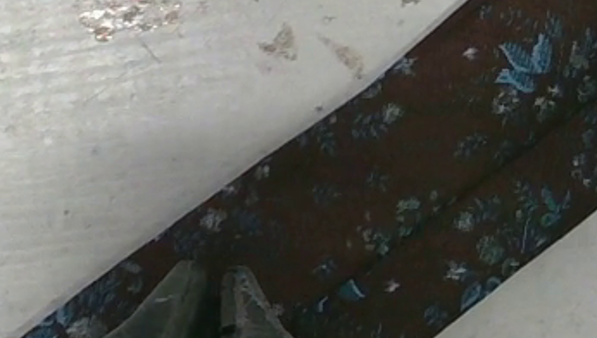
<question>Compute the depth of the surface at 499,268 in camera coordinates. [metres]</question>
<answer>0.184 metres</answer>
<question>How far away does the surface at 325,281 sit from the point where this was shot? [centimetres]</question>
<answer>17.3 centimetres</answer>
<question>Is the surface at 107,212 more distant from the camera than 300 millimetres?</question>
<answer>No</answer>
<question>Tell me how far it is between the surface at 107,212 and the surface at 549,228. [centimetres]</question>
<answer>10.6 centimetres</answer>
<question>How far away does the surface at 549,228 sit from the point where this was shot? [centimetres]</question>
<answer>18.6 centimetres</answer>
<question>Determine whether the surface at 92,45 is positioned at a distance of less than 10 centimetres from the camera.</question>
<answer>No</answer>
